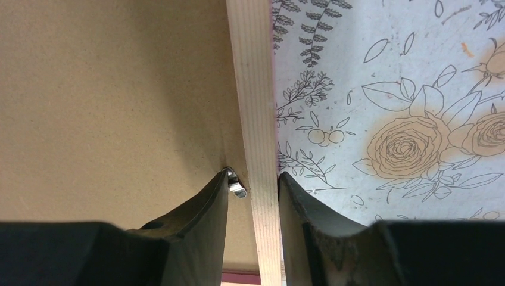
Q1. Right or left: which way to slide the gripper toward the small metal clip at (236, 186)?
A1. left

